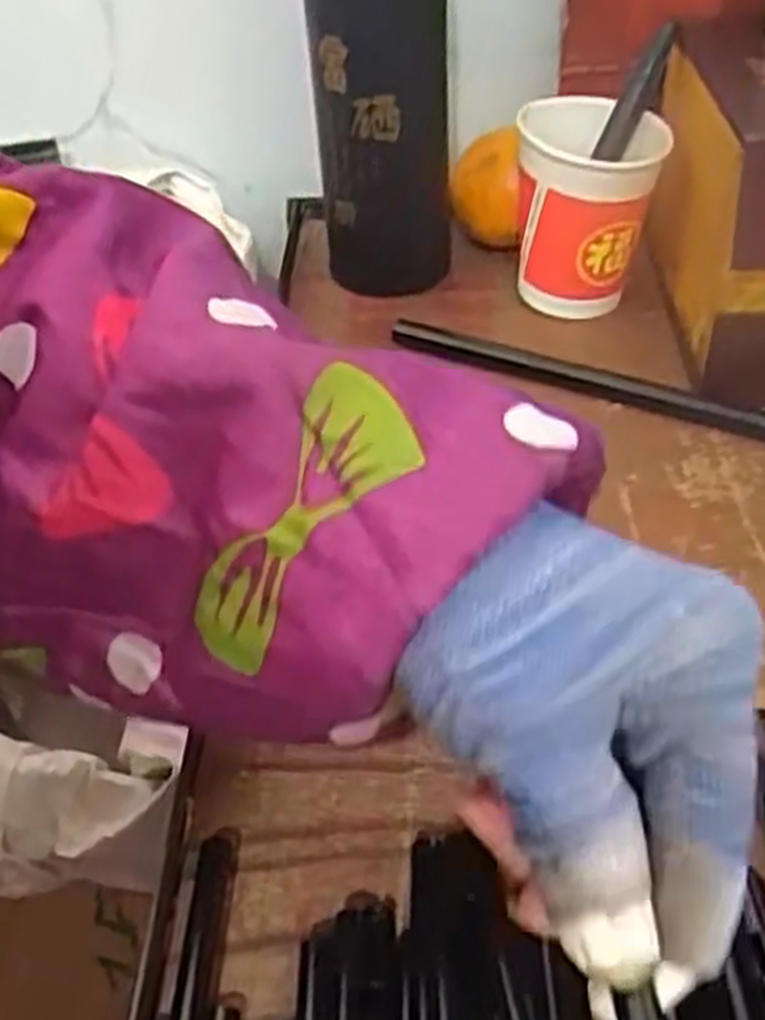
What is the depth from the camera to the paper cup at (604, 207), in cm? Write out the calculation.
Opposite edges: (594, 96), (594, 319)
Physical size parallel to the image plane: about 11.0 cm
Apparent size = 319 - 96 = 223 px
Focal length: about 1020 px
Depth = focal length * physical size / apparent size = 1020 * 11.0 / 223 = 50.3 cm
